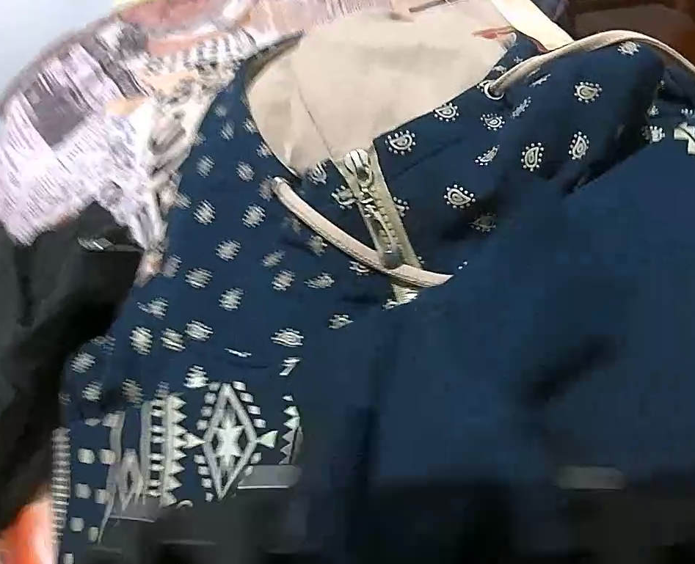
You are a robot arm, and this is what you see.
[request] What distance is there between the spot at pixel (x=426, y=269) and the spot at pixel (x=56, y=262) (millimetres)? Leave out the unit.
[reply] 322
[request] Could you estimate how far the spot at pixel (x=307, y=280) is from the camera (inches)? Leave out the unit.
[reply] 7.8
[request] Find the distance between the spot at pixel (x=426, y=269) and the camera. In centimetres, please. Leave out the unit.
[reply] 18.3
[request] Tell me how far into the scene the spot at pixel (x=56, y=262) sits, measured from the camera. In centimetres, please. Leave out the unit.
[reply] 33.0
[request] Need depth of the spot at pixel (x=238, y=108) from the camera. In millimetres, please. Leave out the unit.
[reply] 254
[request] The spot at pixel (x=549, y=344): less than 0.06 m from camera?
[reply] nope
